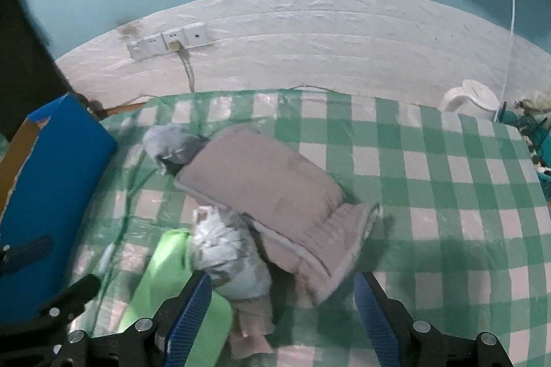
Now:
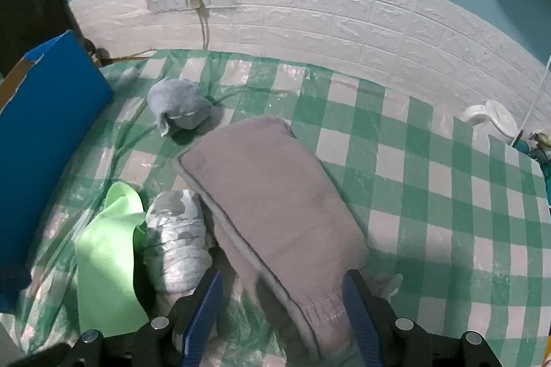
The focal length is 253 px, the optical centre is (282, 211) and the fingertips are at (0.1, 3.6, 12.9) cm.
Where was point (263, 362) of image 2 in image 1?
[279, 352]
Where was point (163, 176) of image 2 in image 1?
[172, 208]
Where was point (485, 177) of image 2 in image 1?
[462, 153]
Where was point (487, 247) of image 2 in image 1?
[475, 217]
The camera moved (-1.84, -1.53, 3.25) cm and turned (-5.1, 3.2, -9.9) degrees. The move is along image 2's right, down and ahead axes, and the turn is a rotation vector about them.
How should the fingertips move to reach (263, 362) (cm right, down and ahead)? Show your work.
In image 1: (279, 352)
Lens distortion: too large to triangulate
Estimated depth ≈ 16.3 cm
Right of the camera ≈ -1.4 cm
Down from the camera ≈ 11.2 cm
Offset = (right, down, depth) - fingertips = (-1.4, 11.2, 16.3) - (0.1, 3.6, 12.9) = (-1.5, 7.6, 3.4) cm
If I closed now, would that point be between the fingertips? no
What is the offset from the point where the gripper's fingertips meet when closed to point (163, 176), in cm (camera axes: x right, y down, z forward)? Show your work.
In image 1: (172, 208)
Lens distortion: too large to triangulate
Estimated depth ≈ 21.5 cm
Right of the camera ≈ -11.1 cm
Down from the camera ≈ -3.3 cm
Offset = (right, down, depth) - fingertips = (-11.1, -3.3, 21.5) - (0.1, 3.6, 12.9) = (-11.2, -6.9, 8.6) cm
If I closed now, would that point be between the fingertips? no
